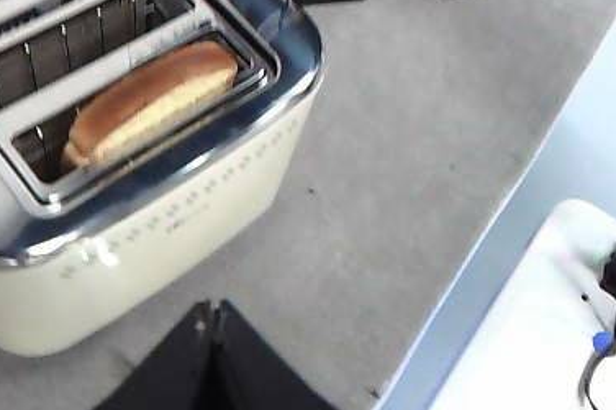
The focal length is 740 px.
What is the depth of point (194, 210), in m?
0.434
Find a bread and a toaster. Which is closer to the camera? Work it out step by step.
Bread: pixel (190, 76), depth ≈ 40.4 cm
Toaster: pixel (45, 251), depth ≈ 35.3 cm
Comparison: 35.3 < 40.4
Closer: toaster
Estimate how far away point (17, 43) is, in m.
0.420
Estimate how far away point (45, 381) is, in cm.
49.7
